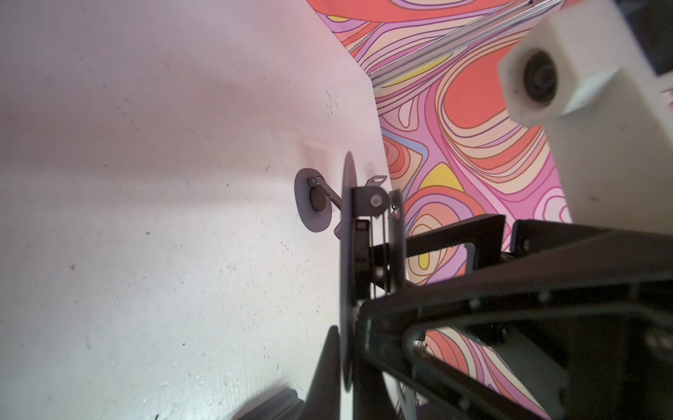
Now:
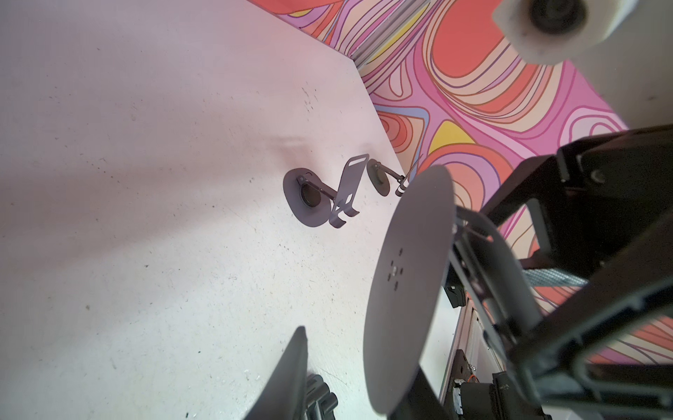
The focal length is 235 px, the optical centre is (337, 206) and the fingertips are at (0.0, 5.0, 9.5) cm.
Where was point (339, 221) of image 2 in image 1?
[342, 233]
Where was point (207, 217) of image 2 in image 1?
[219, 195]
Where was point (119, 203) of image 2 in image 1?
[133, 154]
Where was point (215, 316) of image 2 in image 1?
[207, 307]
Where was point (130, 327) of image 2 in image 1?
[116, 301]
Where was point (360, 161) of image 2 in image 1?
[379, 181]
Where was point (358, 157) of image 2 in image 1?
[379, 176]
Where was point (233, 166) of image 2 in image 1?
[254, 148]
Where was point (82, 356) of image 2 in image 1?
[53, 325]
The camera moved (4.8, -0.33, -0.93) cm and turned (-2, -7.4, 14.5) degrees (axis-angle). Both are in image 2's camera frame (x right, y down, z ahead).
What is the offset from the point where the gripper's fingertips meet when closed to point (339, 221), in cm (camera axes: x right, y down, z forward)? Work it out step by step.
Same point in image 1: (342, 233)
Lens distortion: small
With the camera's turn undone = (342, 233) rotated by (2, 7.4, -14.5) degrees = (378, 219)
Shift in x = 378 − 339 = 39 px
Pixels from centre = 378 − 337 = 41 px
Depth = (focal length × move right − pixels from centre × move ahead) / shift = (235 × 4.8 − 41 × (-0.93)) / 39 = (1128 − (-38.13)) / 39 = 1166.13 / 39 = 29.9 cm
Right of the camera ≈ 0.2 cm
Down from the camera ≈ 1.7 cm
Offset = (right, down, depth) − fingertips = (0.2, 1.7, 29.9) − (0.0, 5.0, 9.5) = (0.2, -3.3, 20.4) cm
Would closing now pinch that exact spot? no
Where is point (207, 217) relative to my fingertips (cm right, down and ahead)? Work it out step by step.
Same point in image 1: (219, 195)
Lens distortion: small
With the camera's turn undone = (219, 195) rotated by (2, 7.4, -14.5) degrees = (255, 212)
Shift in x = 255 − 207 = 48 px
Pixels from centre = 255 − 337 = -82 px
Depth = (focal length × move right − pixels from centre × move ahead) / shift = (235 × 4.8 − (-82) × (-0.93)) / 48 = (1128 − 76.26) / 48 = 1051.74 / 48 = 21.9 cm
Right of the camera = (x − centre x) × depth / focal length = (207 − 337) × 21.9 / 235 = -12.1 cm
Down from the camera = (y − centre y) × depth / focal length = (217 − 206) × 21.9 / 235 = 1.0 cm
Offset = (right, down, depth) − fingertips = (-12.1, 1.0, 21.9) − (0.0, 5.0, 9.5) = (-12.1, -4.0, 12.4) cm
Would closing now pinch that exact spot? no
